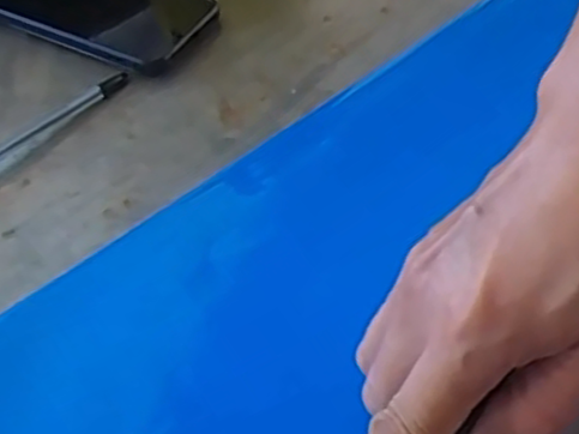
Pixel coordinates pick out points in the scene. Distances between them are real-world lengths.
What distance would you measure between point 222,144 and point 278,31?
0.11m

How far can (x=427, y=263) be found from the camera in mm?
280

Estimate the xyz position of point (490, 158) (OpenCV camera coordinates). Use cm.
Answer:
(14.3, -4.2, 56.9)

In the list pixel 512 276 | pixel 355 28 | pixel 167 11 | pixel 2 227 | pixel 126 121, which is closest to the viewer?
pixel 512 276

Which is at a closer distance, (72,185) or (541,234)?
(541,234)

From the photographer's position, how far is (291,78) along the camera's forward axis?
1.604 ft

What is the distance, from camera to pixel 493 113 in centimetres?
56.1

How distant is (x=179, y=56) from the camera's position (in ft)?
1.63

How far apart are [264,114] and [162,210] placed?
0.09 meters

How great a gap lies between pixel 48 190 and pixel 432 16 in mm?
277

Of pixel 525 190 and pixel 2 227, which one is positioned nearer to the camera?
pixel 525 190

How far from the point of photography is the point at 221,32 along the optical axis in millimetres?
516

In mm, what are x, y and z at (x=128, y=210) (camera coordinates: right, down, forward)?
(-85, -4, 418)

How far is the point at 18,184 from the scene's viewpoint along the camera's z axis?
1.415ft

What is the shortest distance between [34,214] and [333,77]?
199mm

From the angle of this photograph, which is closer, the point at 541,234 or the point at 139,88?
the point at 541,234

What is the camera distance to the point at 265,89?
482 millimetres

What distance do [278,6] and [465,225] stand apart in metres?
0.30

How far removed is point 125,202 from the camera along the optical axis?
1.384 ft

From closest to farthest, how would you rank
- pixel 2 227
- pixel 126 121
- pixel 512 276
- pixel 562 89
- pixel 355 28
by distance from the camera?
pixel 512 276 < pixel 562 89 < pixel 2 227 < pixel 126 121 < pixel 355 28

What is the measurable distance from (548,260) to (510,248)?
1.3 centimetres

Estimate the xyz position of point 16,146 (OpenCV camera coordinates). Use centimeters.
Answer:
(-15.4, -4.0, 44.4)

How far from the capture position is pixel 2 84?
1.581 ft
